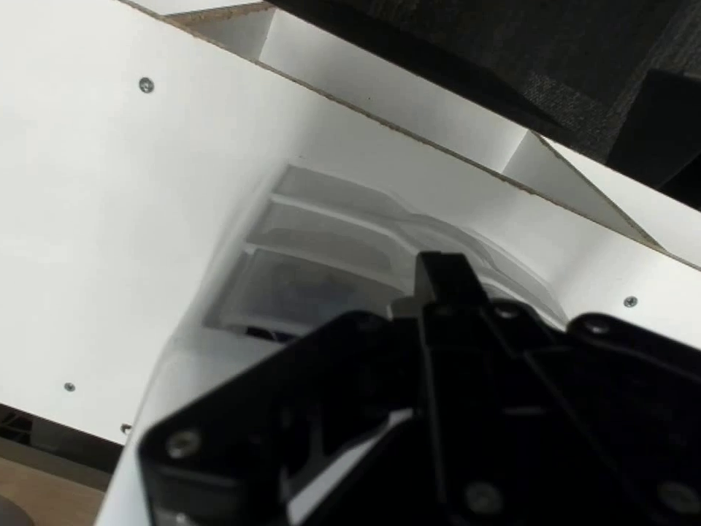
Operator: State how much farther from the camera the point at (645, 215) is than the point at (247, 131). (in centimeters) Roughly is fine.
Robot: The distance from the camera to the point at (645, 215) exceeds that to the point at (247, 131) by 34 cm.
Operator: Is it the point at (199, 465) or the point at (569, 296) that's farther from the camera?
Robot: Comparing how far the point at (199, 465) and the point at (569, 296) are from the camera, the farther is the point at (569, 296).
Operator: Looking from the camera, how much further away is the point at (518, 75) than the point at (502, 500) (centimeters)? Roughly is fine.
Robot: Seen from the camera, the point at (518, 75) lies further off than the point at (502, 500) by about 100 cm.
